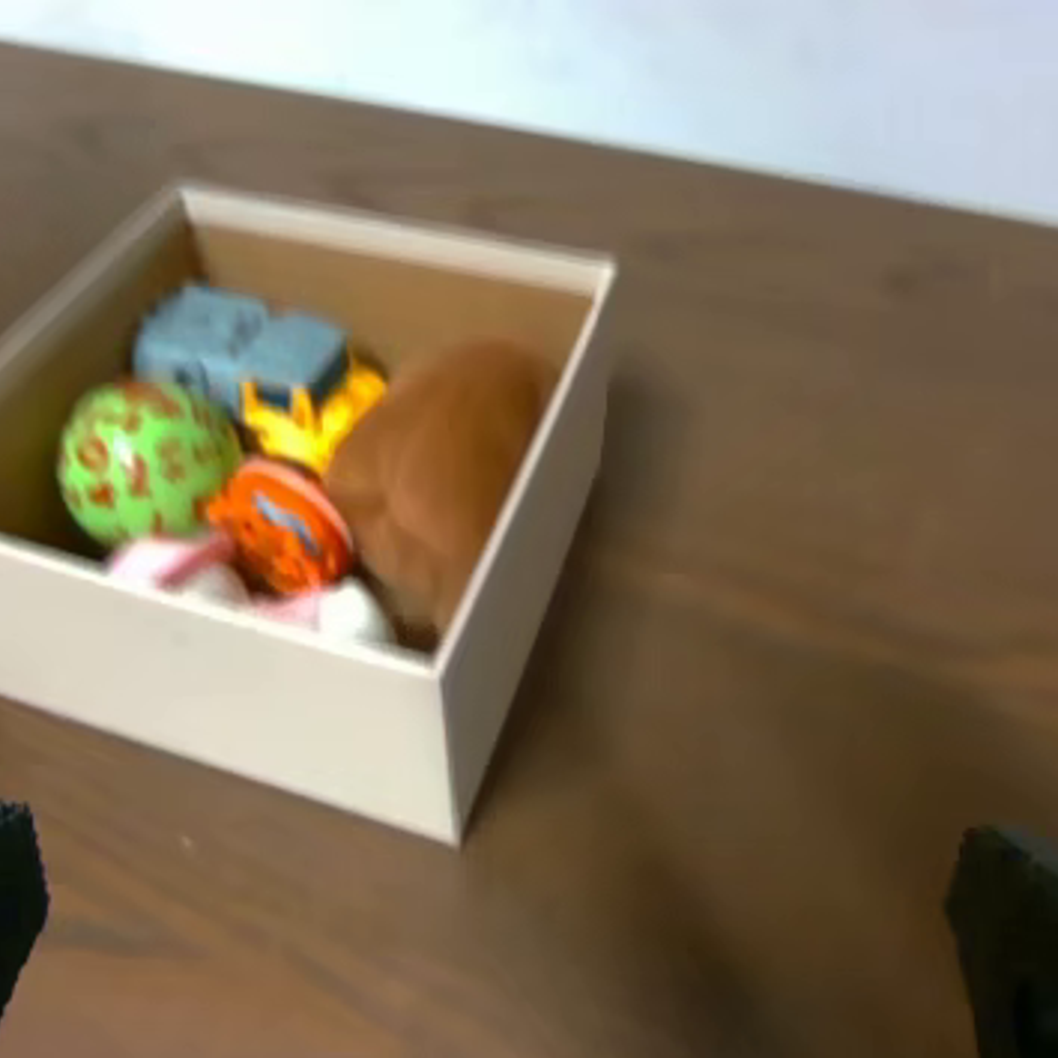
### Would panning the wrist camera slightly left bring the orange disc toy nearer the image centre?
yes

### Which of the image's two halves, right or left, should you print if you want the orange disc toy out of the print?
right

